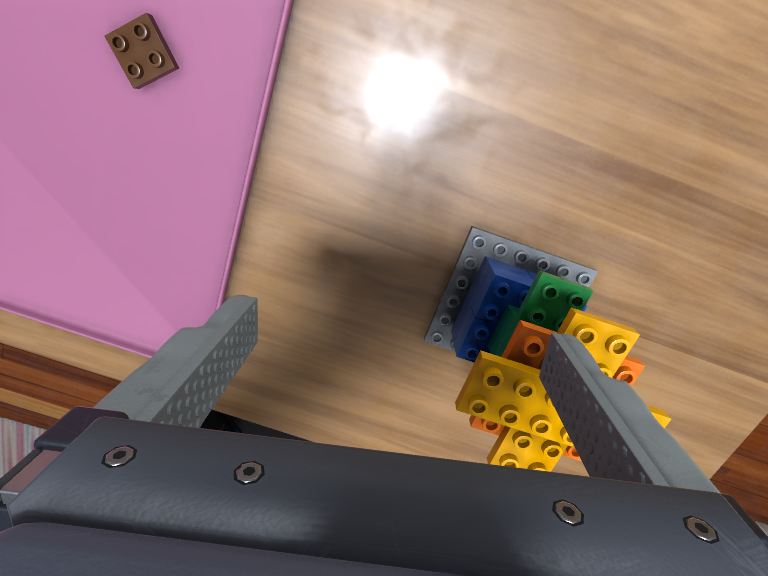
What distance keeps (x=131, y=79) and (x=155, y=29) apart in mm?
34

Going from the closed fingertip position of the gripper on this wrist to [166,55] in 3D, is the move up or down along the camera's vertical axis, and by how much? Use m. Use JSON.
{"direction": "up", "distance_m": 0.162}

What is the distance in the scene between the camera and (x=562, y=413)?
14.0cm

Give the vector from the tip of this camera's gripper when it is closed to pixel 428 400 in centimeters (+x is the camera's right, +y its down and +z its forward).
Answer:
(3.1, 7.6, 19.3)

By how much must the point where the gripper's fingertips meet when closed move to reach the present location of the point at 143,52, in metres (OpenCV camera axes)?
(-0.154, -0.164, 0.097)

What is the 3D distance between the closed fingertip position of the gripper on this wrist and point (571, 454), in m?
0.127

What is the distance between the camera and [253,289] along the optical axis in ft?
1.071

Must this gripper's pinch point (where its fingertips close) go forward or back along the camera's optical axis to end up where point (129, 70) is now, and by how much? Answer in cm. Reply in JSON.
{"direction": "forward", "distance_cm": 9.9}

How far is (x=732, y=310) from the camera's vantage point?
0.311 metres

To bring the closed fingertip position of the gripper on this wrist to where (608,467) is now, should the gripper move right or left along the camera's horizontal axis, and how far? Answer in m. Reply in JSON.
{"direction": "right", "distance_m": 0.052}

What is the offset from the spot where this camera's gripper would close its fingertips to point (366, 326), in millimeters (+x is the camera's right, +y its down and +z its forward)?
(-20, 11, 170)

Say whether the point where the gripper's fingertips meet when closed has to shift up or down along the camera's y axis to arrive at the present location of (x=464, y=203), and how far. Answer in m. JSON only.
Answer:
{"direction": "up", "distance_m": 0.078}

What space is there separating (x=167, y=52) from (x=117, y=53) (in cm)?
3.2

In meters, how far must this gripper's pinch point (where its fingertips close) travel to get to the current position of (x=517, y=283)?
0.130

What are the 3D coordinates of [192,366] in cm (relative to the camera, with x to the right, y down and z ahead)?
(-5.2, 2.1, 11.4)

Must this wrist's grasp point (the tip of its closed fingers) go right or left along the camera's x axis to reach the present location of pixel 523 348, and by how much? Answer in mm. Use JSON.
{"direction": "right", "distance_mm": 59}

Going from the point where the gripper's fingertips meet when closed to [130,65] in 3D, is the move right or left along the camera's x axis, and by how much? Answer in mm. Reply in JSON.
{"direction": "left", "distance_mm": 163}

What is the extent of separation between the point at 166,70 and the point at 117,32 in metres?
0.034

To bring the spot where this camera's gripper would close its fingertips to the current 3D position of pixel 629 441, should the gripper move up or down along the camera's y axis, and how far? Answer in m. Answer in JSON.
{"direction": "down", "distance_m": 0.019}

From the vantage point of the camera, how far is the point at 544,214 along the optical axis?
293 mm
